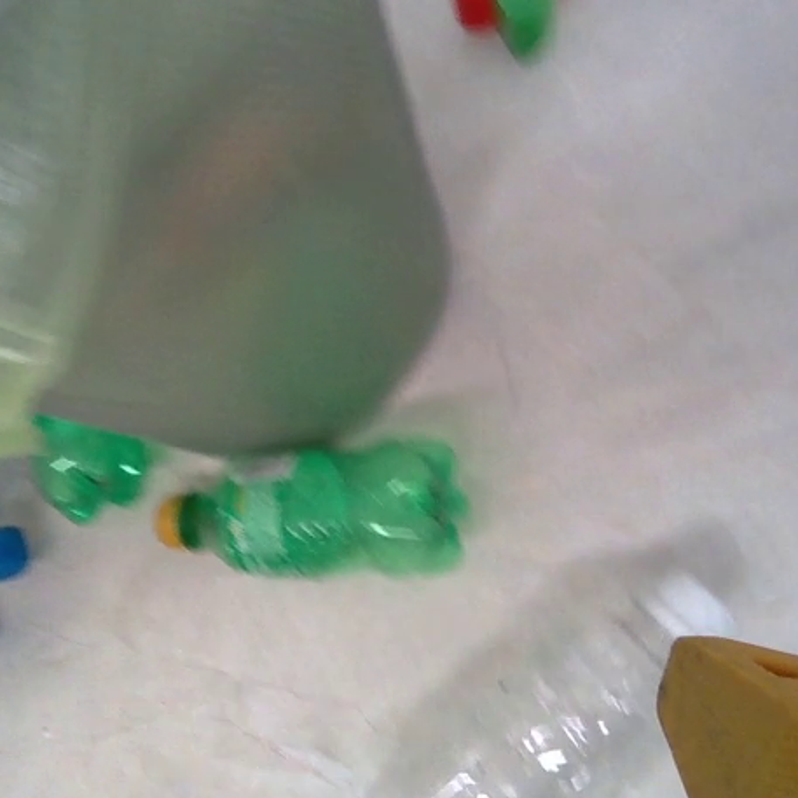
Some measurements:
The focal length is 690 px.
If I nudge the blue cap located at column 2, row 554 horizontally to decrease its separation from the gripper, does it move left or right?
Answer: Right
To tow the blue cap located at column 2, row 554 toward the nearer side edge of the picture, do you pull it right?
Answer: No
